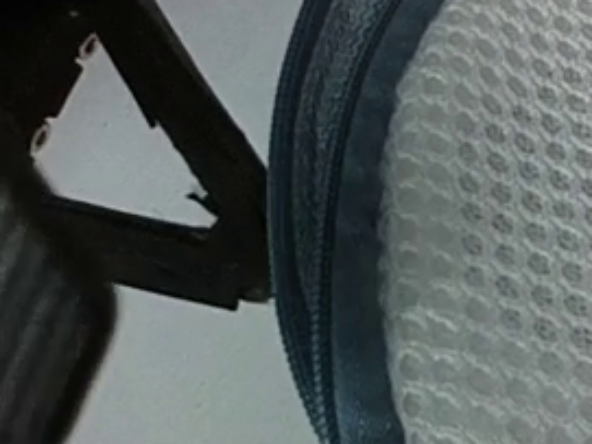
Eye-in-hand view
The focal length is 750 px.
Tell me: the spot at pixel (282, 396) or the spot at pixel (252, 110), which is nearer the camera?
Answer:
the spot at pixel (282, 396)
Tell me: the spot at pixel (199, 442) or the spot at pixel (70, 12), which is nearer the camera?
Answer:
the spot at pixel (70, 12)
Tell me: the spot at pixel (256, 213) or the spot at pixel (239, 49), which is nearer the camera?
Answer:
the spot at pixel (256, 213)
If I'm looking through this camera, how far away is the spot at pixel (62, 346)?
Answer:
approx. 0.050 m
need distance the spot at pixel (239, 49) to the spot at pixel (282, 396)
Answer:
approx. 0.159 m
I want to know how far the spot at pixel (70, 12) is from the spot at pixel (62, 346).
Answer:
approx. 0.098 m
